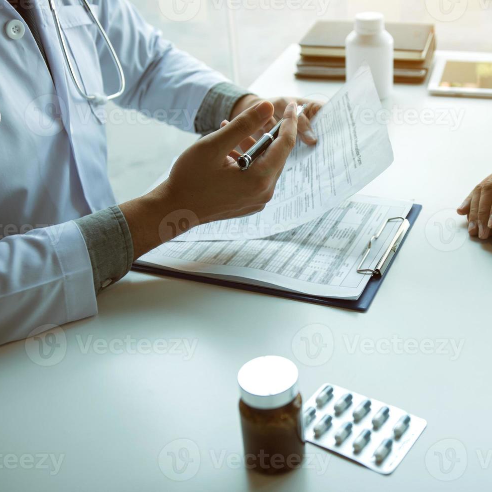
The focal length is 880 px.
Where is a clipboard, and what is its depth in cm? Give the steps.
Position in the image: (322, 301)
Edge pixels: (134, 270), (391, 263)
Apparent span = √((391 − 134)² + (270 − 263)²) = 257 px
Physical span ≈ 25.3 cm
Distance from the camera = focal length × physical span ÷ apparent span = 880 × 25.3 ÷ 257 = 86.6 cm
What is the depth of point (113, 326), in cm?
81.7
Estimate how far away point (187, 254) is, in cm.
90.3
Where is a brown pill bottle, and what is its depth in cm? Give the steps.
Position in the image: (271, 414)
Edge pixels: (267, 355), (274, 474)
Apparent span = √((274 − 267)² + (474 − 355)²) = 119 px
Physical span ≈ 8.9 cm
Distance from the camera = focal length × physical span ÷ apparent span = 880 × 8.9 ÷ 119 = 65.8 cm
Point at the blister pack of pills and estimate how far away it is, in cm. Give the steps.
Position in the image: (361, 427)
Edge pixels: (303, 406), (412, 445)
Apparent span = √((412 − 303)² + (445 − 406)²) = 116 px
Physical span ≈ 9.4 cm
Distance from the camera = focal length × physical span ÷ apparent span = 880 × 9.4 ÷ 116 = 71.3 cm
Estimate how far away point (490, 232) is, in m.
0.933
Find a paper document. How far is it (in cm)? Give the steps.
Position in the image: (295, 251)
Edge pixels: (138, 262), (392, 237)
Apparent span = √((392 − 138)² + (262 − 237)²) = 255 px
Physical span ≈ 26.1 cm
Distance from the camera = focal length × physical span ÷ apparent span = 880 × 26.1 ÷ 255 = 90.1 cm
